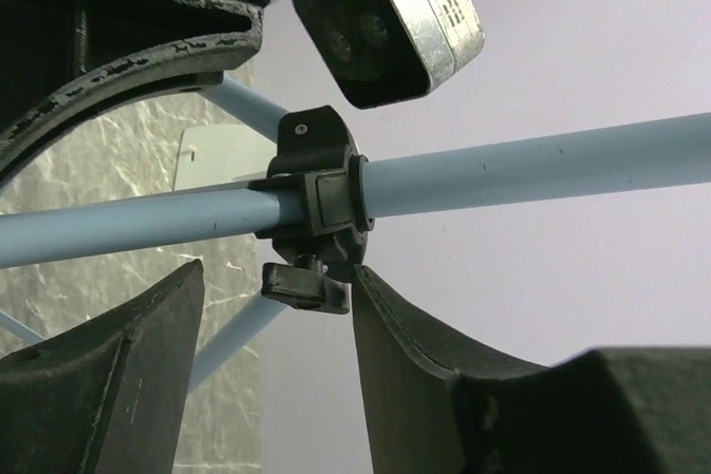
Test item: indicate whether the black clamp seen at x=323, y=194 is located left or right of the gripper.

right

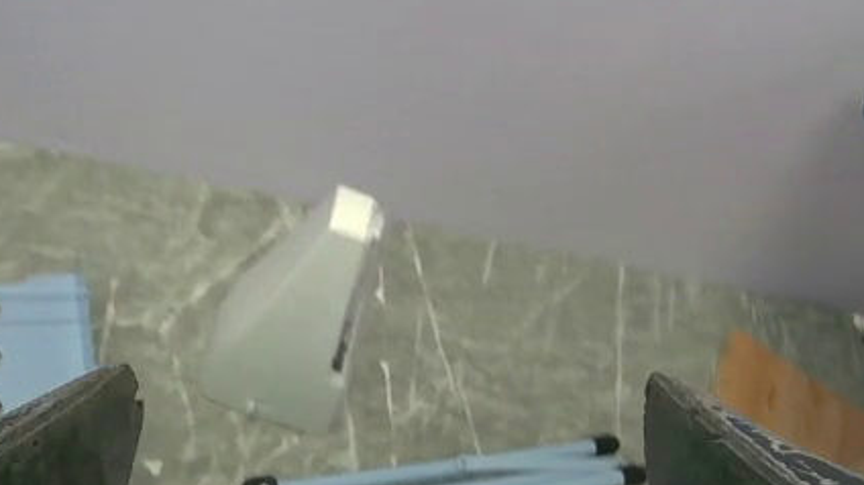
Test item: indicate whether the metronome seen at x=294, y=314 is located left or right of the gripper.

left

